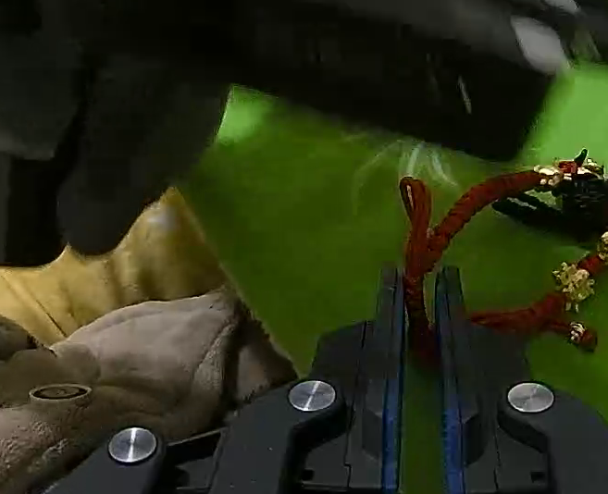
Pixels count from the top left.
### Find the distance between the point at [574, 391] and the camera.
Around 11.1 centimetres

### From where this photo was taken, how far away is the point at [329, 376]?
Around 9.1 centimetres

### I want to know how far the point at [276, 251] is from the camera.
Around 16.1 centimetres

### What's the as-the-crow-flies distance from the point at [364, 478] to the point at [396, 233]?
Around 9.0 centimetres

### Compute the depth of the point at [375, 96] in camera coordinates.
Around 7.8 centimetres

